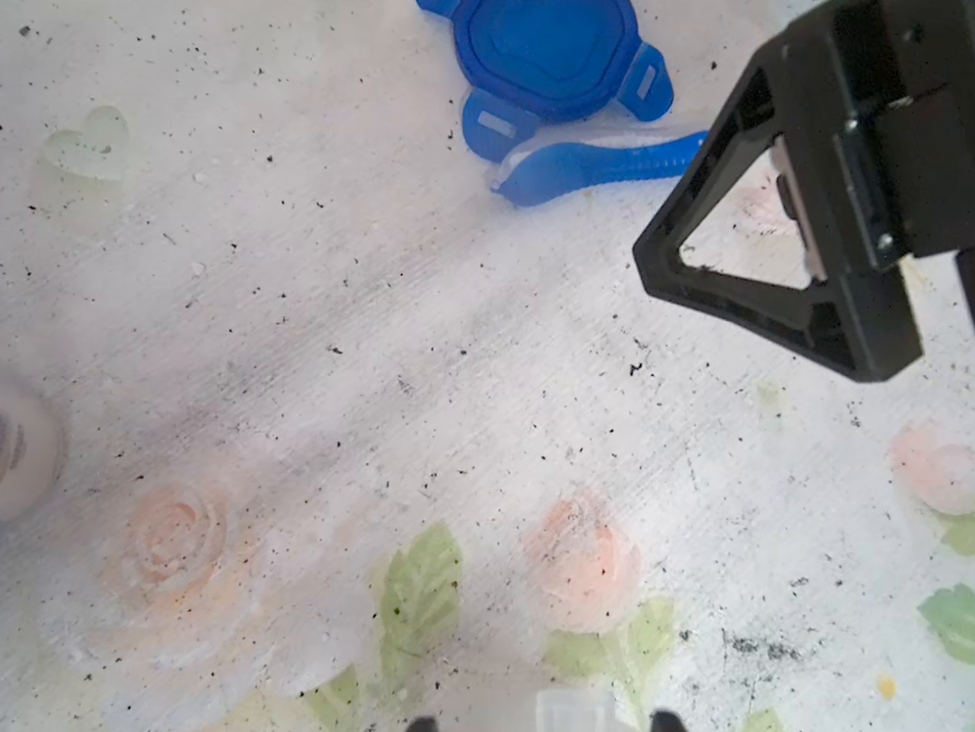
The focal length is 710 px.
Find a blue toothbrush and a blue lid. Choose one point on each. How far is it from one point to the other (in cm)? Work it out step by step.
Blue toothbrush: pixel (563, 167), depth ~ 30.5 cm
Blue lid: pixel (542, 15), depth ~ 33.4 cm
Gap across the image ~ 7.5 cm
Depth gap = 33.4 - 30.5 = 2.9 cm
Distance = sqrt(gap across the image**2 + depth gap**2) = sqrt(7.5**2 + 2.9**2) = 8.0 cm
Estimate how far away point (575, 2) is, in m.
0.34
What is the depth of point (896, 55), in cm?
12.4
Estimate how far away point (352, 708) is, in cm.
25.2
